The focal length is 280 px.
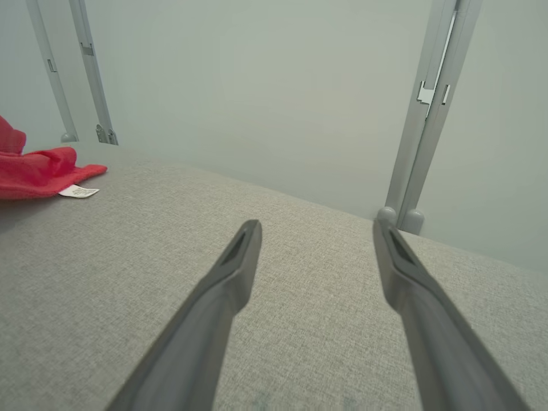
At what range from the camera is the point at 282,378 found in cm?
15.9

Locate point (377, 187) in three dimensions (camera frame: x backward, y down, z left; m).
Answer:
(-0.587, -0.038, -0.224)

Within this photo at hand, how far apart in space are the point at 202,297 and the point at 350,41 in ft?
1.818

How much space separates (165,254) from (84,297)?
0.204ft

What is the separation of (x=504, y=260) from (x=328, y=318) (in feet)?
1.764

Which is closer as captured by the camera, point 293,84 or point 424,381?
point 424,381

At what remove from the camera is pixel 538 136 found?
0.407 metres

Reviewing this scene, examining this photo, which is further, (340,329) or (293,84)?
(293,84)

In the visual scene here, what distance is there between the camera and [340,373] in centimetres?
16.1

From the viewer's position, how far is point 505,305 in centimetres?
21.0

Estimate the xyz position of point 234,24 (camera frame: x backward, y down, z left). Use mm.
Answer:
(-601, -385, 82)

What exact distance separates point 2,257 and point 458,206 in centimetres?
65.7

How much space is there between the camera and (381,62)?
1.586 ft

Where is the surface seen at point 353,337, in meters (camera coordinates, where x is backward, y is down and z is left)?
(-0.181, 0.088, -0.052)

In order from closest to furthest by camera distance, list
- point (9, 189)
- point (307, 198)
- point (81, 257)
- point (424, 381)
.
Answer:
point (424, 381)
point (81, 257)
point (9, 189)
point (307, 198)

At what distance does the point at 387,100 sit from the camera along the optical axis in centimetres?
50.5

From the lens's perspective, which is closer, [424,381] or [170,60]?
[424,381]

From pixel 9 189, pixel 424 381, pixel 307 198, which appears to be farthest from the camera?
pixel 307 198

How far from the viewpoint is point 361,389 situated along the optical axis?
0.153 metres

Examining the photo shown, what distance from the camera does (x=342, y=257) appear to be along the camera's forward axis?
257mm

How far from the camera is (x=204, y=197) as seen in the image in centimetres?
35.2

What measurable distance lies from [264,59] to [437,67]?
343mm

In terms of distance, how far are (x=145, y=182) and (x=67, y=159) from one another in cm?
8.7
